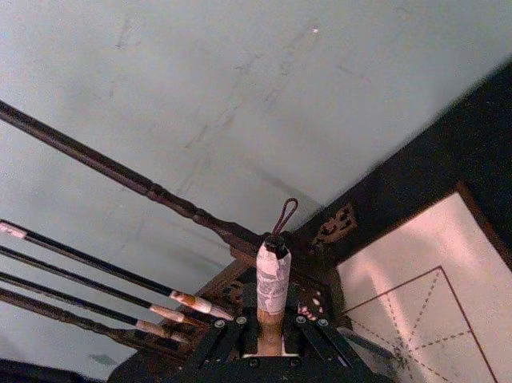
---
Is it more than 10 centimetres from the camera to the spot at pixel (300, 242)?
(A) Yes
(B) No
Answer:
A
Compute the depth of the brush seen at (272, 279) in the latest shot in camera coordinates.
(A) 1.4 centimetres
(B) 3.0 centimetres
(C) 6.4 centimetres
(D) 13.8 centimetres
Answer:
D
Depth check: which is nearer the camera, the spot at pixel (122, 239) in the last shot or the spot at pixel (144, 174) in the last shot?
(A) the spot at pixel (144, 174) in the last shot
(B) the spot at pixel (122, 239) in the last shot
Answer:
A
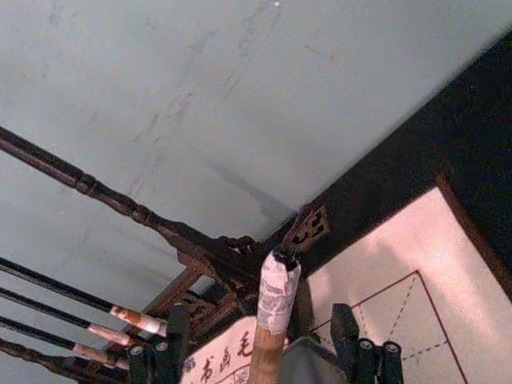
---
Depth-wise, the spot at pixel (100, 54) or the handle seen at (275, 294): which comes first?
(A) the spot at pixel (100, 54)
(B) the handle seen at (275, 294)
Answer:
B
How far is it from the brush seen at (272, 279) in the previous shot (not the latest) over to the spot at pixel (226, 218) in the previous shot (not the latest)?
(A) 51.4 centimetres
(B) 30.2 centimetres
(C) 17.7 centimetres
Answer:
B
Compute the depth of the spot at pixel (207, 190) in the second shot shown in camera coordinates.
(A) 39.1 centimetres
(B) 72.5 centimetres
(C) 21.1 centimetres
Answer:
A
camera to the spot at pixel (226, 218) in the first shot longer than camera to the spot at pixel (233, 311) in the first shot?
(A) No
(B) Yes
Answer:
B
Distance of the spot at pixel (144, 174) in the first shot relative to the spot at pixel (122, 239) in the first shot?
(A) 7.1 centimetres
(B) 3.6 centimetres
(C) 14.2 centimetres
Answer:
C
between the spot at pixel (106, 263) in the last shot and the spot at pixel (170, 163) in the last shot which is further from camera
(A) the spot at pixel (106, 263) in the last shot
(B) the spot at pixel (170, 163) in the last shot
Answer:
A
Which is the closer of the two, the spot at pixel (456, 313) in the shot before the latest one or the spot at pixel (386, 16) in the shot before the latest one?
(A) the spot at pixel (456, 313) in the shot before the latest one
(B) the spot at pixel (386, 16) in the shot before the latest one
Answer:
A
